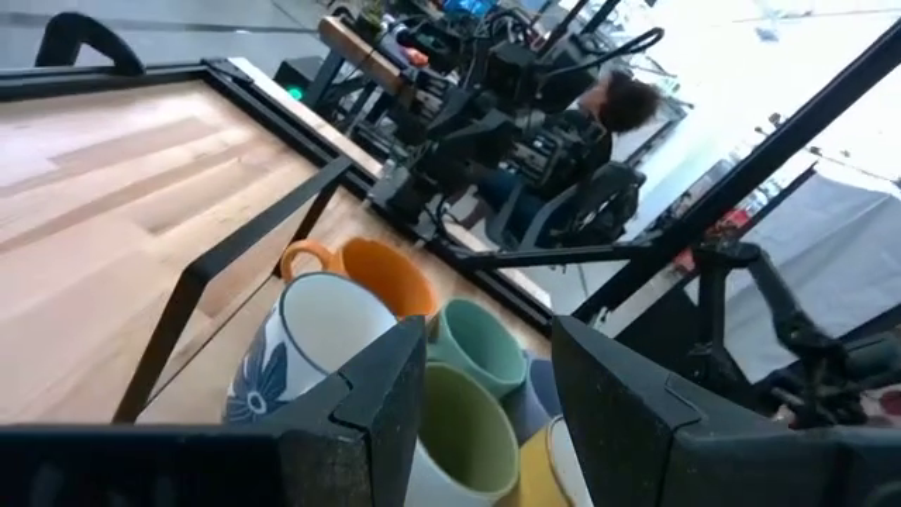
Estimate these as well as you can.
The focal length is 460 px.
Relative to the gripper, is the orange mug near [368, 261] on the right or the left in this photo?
Left.
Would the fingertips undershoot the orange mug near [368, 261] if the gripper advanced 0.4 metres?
No.
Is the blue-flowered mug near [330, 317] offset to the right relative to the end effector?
No.
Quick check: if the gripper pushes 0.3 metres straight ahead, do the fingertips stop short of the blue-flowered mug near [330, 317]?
No.
